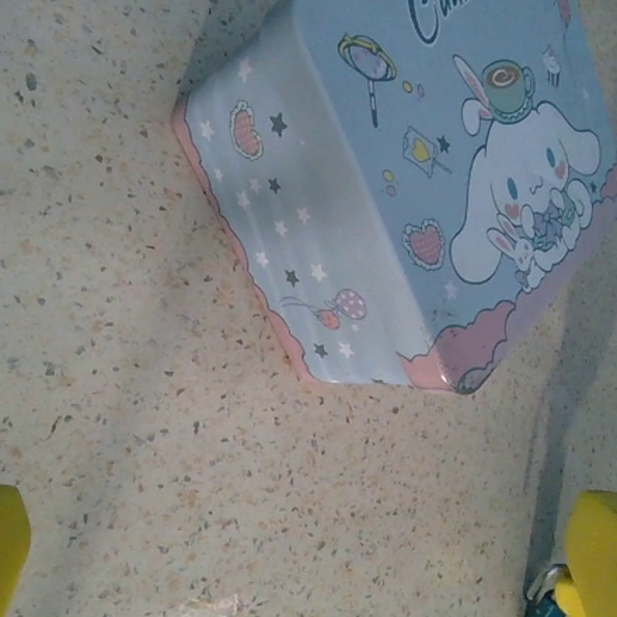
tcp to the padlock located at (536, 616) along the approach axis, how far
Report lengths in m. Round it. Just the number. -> 0.13
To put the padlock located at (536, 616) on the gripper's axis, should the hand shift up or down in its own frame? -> down
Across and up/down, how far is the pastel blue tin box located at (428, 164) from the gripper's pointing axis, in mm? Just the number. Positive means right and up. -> (+40, +38)
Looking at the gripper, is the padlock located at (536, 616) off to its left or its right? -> right
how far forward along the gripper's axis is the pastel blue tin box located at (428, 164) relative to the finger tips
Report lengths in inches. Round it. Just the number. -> 4
